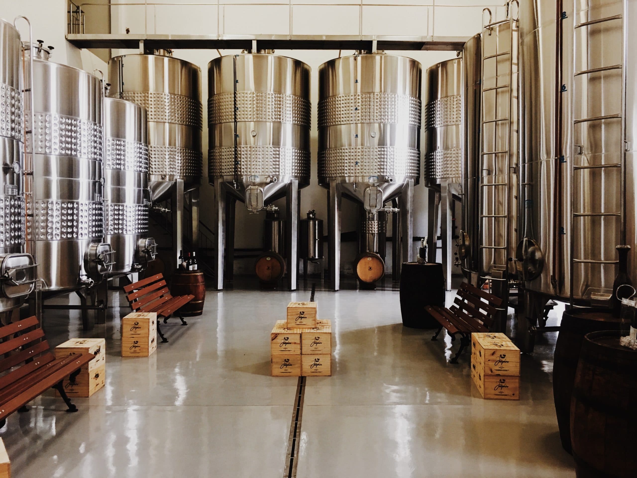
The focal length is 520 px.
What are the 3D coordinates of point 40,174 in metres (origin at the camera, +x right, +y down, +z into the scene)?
(-2.73, -0.63, 5.08)

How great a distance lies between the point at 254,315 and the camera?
6918 mm

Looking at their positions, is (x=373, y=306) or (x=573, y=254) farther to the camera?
(x=373, y=306)

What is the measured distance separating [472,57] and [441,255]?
5789 mm

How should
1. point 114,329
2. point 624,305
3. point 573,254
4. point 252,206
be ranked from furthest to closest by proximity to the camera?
point 252,206, point 114,329, point 573,254, point 624,305

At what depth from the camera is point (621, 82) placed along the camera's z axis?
3.92 m

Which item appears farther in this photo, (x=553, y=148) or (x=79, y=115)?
(x=79, y=115)

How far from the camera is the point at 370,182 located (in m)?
9.05

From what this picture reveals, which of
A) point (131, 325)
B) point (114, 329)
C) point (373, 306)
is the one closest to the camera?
point (131, 325)

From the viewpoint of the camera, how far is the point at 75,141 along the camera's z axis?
5387 millimetres

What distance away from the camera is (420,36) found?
9.33m

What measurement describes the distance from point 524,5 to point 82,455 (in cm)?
511

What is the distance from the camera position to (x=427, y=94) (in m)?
9.72

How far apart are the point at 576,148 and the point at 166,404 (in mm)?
3758

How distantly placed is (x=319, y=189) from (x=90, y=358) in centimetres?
812

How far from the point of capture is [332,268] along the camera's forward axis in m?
9.20

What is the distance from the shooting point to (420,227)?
11453mm

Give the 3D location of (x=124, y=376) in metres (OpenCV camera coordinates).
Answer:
(-1.65, 1.16, 4.39)

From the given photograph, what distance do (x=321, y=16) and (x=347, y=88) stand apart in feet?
10.1

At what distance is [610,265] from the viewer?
13.2ft

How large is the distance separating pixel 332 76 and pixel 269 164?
1.93 metres

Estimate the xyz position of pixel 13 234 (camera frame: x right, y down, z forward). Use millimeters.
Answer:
(-2652, -40, 4508)

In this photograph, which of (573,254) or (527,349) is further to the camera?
(527,349)
